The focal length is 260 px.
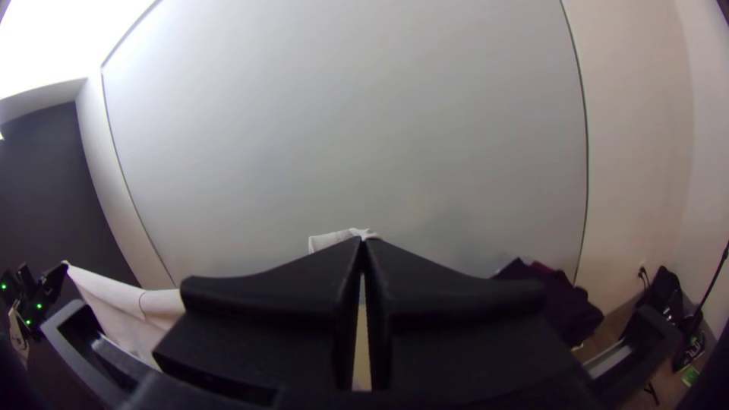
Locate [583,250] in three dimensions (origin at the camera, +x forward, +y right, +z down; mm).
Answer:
(678, 805, 281)

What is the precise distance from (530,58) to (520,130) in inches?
8.20

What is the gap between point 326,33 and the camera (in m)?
0.615

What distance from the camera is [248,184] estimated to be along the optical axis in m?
0.768

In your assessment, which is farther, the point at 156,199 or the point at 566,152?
the point at 156,199

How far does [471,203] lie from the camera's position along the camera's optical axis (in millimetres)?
696

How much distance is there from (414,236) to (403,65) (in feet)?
1.570

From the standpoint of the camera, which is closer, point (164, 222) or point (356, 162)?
point (356, 162)

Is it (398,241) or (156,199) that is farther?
(156,199)

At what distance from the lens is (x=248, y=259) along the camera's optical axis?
33.62 inches

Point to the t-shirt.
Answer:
(334, 241)

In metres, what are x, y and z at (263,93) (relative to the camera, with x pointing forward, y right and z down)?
(0.681, -0.291, -0.232)

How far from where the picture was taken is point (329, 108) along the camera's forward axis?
0.672m

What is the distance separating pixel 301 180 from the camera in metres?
0.739

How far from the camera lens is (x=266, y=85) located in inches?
26.53

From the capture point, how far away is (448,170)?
2.226 feet

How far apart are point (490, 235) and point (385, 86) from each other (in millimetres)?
536

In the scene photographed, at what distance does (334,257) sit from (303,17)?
71.9 centimetres
